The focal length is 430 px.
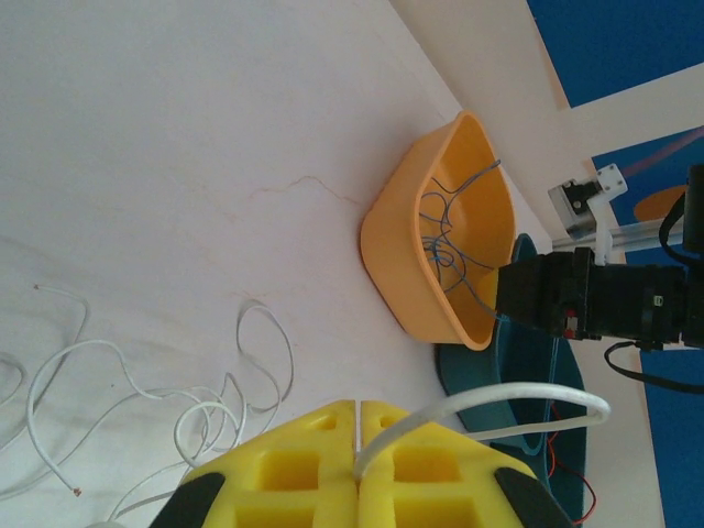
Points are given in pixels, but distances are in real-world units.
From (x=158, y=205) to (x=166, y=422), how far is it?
0.113 m

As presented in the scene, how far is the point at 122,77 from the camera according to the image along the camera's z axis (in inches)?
8.97

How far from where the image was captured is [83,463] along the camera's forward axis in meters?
0.184

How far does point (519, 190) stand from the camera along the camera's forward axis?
80.5 cm

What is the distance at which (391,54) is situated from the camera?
0.478 meters

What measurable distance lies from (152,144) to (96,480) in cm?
16.7

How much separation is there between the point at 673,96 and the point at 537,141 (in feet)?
0.589

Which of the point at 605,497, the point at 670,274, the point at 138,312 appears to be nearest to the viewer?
the point at 138,312

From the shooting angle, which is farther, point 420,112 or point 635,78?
point 635,78

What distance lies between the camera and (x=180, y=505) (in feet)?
0.182

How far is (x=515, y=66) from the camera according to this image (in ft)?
1.874

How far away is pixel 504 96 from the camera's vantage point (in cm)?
61.6

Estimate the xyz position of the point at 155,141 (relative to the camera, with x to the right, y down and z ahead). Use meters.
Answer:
(-0.109, -0.067, 0.237)

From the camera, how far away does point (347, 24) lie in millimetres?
415

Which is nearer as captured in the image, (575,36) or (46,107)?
(46,107)

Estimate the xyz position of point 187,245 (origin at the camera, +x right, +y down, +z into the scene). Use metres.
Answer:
(-0.092, -0.010, 0.241)

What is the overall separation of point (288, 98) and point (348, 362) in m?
0.207

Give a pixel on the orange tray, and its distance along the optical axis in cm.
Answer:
(413, 259), 32.6 cm

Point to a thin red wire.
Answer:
(595, 499)
